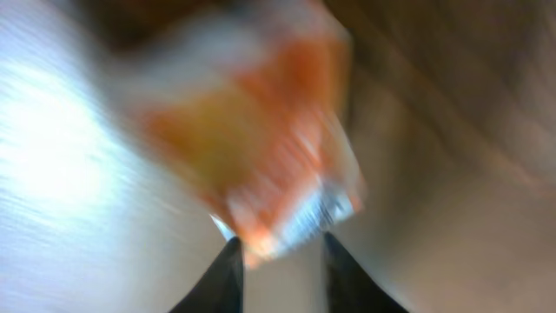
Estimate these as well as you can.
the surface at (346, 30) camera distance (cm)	10
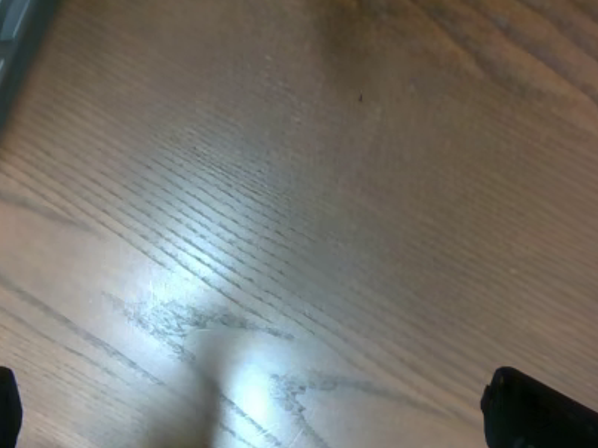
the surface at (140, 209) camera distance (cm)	29
